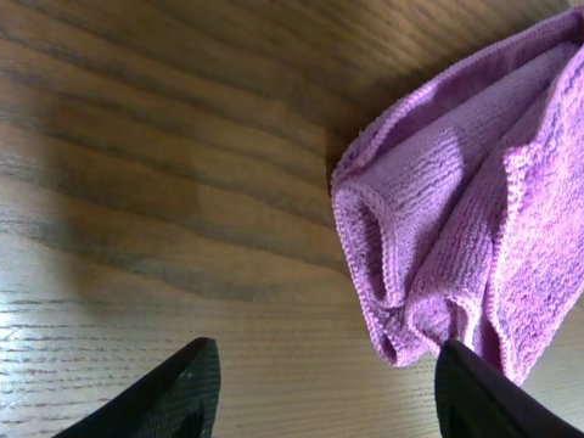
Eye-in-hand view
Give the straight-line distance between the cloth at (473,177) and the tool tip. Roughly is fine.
86mm
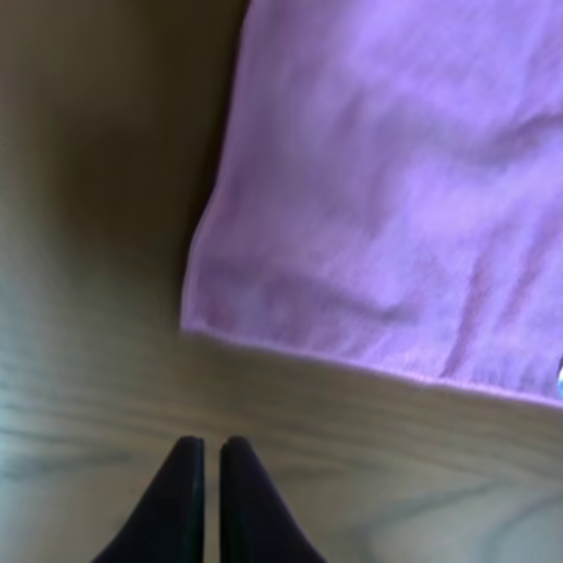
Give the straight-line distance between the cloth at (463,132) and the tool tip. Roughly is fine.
217mm
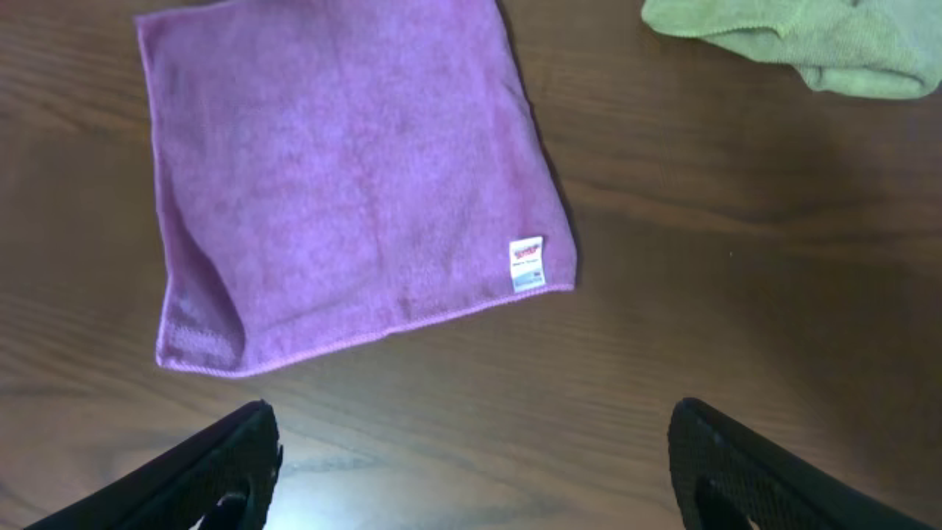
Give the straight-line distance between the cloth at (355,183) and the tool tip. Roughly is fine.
268mm
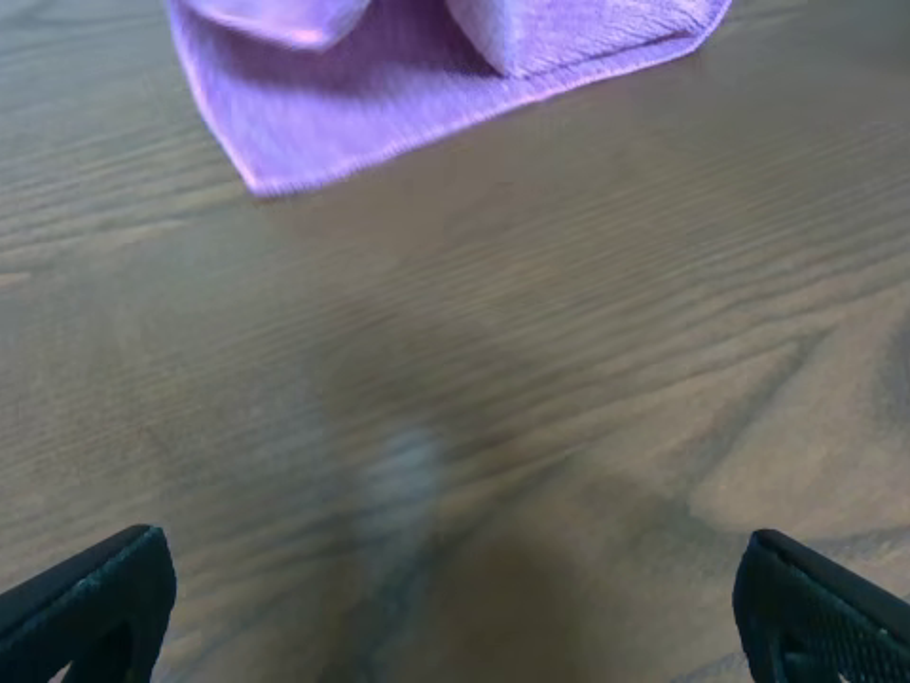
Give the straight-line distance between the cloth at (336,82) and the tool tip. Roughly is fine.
308mm
